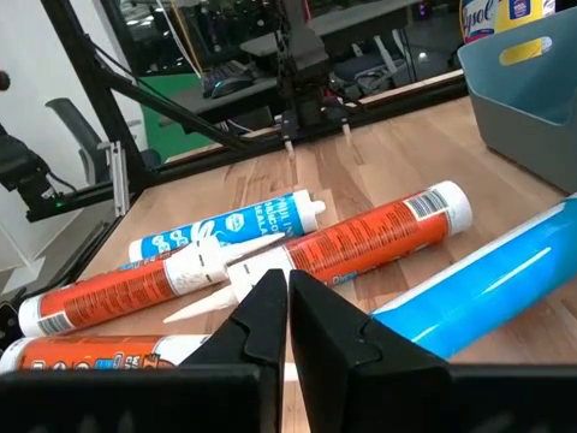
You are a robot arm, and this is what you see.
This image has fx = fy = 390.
For someone behind the camera facing the same way, is the orange-and-white sealant tube near (129, 289) on their left-hand side?
[A] no
[B] yes
[B] yes
If the orange-labelled sealant tube near (140, 350) were pushed to the left in the image, would it end up nearer the photo's centre?
[A] no
[B] yes
[A] no
For someone standing behind the camera and looking the same way, is the orange-labelled sealant tube near (140, 350) to their right or left?
[A] right
[B] left
[B] left
To keep clear of the orange-and-white sealant tube near (129, 289), which way should the gripper head, right or left, from the camera's view?
[A] right
[B] left
[A] right
